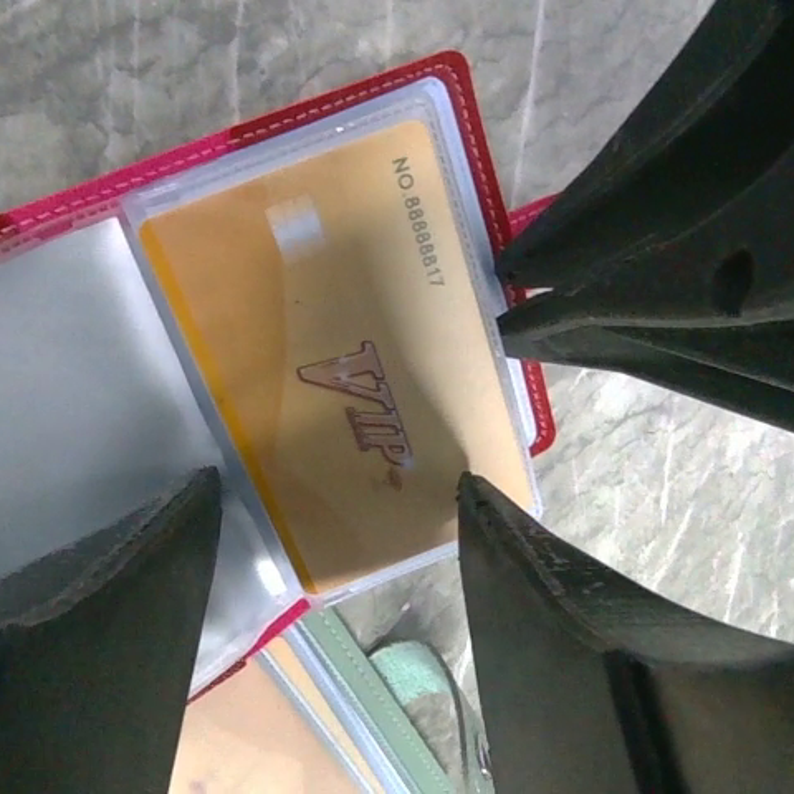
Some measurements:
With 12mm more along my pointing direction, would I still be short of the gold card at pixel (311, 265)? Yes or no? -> Yes.
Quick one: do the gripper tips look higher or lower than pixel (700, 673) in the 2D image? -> Higher.
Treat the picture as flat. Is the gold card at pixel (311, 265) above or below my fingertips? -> Above.
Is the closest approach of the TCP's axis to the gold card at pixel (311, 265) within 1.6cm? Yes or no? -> No.
